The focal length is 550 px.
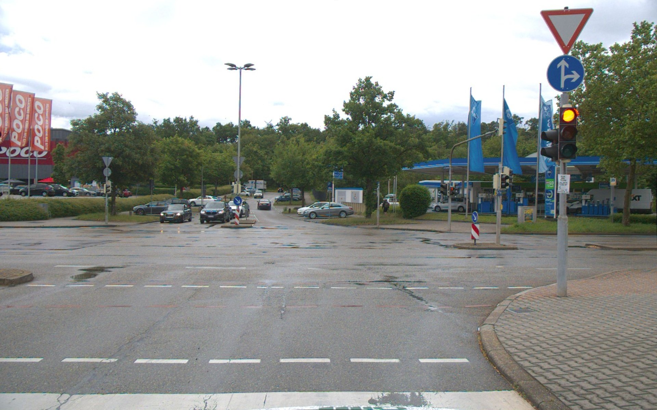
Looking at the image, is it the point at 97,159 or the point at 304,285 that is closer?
the point at 304,285

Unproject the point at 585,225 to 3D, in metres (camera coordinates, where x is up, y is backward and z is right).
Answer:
(-1.46, -35.62, 16.23)

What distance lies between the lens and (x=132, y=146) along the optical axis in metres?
42.9

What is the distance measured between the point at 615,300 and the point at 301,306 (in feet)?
16.0

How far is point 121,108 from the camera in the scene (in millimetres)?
44243

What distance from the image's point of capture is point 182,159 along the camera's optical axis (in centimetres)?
6626

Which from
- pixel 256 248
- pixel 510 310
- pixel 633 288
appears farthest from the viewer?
pixel 256 248

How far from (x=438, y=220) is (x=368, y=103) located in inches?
423

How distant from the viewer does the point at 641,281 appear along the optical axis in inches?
429

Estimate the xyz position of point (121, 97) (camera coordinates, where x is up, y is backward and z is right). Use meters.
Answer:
(7.99, -44.53, -17.08)

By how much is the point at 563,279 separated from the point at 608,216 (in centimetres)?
3471

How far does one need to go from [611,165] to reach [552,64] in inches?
1113

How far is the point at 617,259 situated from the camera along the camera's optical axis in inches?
660

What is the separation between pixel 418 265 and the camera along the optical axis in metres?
14.4

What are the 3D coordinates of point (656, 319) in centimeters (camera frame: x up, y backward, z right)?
(-145, -713, 416)

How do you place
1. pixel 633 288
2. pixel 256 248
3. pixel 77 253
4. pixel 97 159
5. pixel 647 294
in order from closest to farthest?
pixel 647 294 < pixel 633 288 < pixel 77 253 < pixel 256 248 < pixel 97 159

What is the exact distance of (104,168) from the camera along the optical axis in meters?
42.9

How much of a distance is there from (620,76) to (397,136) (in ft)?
52.6

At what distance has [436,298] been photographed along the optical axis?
936cm

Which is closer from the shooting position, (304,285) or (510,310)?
(510,310)

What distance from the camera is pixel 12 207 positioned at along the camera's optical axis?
38.5 meters

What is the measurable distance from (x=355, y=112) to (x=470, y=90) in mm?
9392

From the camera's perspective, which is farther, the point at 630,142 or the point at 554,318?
the point at 630,142
